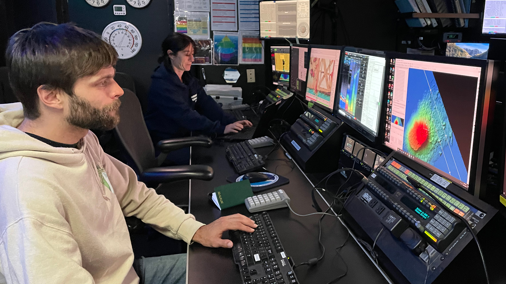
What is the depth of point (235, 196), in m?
1.44
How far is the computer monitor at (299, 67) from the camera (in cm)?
240.4
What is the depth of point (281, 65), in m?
3.17
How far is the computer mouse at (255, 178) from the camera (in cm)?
163.5
